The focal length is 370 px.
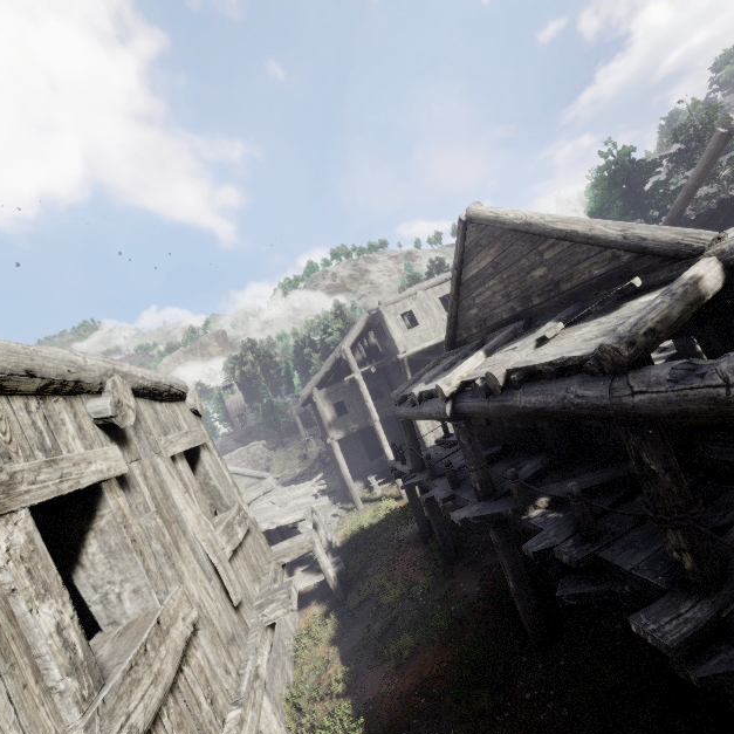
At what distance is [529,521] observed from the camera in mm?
6569

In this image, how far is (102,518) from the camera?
2.48 m

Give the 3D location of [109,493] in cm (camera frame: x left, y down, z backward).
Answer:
(173, 85, -253)

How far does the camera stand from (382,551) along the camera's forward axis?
16378 mm

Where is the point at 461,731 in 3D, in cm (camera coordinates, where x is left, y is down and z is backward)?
(-178, 682, -704)

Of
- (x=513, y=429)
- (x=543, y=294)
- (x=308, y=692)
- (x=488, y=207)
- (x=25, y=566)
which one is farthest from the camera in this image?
(x=308, y=692)

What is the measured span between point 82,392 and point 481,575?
11247 mm

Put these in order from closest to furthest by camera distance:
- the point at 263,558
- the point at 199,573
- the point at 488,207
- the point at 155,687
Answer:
1. the point at 155,687
2. the point at 199,573
3. the point at 263,558
4. the point at 488,207

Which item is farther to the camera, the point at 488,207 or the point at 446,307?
the point at 446,307

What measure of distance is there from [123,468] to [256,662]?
212cm

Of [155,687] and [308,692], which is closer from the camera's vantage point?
[155,687]

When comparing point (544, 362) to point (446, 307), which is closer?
point (544, 362)

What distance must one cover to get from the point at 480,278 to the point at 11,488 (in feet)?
31.3

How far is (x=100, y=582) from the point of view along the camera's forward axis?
2.44m

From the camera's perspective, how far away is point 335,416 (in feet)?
76.1

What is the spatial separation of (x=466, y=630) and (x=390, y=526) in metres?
8.85

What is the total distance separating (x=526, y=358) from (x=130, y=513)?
562 centimetres

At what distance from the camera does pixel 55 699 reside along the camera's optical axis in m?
1.57

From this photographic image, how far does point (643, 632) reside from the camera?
3792 millimetres

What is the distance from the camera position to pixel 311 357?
7655 centimetres

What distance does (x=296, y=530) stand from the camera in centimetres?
2124

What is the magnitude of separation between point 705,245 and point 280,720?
1329cm

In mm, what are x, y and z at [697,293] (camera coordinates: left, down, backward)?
(-3932, -878, -4437)
